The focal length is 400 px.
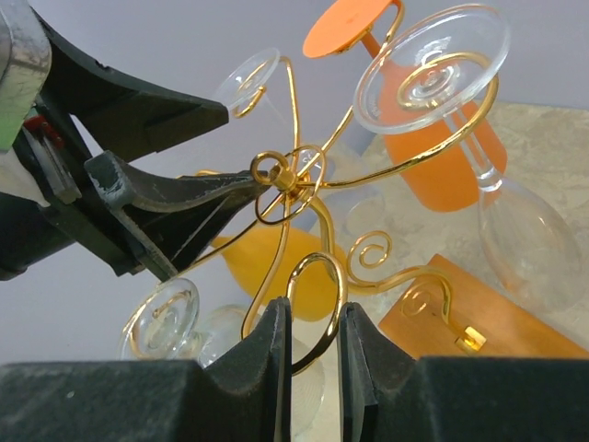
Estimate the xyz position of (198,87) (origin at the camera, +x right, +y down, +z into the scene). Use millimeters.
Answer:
(-135, -189, 579)

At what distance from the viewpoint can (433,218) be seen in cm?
55.0

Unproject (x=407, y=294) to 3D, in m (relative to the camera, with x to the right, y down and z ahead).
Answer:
(0.142, 0.092, 0.493)

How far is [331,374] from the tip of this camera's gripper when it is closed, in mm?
429

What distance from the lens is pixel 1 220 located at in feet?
0.552

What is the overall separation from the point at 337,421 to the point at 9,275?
1.398 feet

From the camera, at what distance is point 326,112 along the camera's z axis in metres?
0.699

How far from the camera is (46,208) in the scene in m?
0.152

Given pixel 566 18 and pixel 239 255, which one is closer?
pixel 239 255

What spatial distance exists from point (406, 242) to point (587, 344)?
0.253m

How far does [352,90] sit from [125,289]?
0.501 meters

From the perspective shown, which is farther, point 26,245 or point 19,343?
point 19,343

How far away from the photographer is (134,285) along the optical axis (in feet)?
2.038

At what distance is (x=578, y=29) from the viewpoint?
0.401m

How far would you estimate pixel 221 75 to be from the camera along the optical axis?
59.0 cm

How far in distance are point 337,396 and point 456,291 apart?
206 mm

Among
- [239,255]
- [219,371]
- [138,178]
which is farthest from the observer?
[239,255]

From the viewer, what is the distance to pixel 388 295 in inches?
21.16

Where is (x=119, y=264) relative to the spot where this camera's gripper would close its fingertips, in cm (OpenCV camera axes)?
(-9.7, -1.6, 6.2)

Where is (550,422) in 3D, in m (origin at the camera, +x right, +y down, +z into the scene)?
(0.019, 0.015, 0.028)

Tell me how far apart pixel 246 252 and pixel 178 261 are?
137mm

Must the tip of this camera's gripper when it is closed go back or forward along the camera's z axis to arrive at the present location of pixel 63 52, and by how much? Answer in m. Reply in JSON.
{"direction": "forward", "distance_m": 0.033}

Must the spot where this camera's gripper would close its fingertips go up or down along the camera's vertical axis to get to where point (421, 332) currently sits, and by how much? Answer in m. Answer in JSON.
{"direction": "down", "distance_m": 0.093}

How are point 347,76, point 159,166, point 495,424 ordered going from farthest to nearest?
point 347,76 → point 159,166 → point 495,424

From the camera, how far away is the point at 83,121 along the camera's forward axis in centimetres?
21.4

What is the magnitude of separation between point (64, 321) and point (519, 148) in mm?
675

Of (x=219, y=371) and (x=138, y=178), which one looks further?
(x=138, y=178)
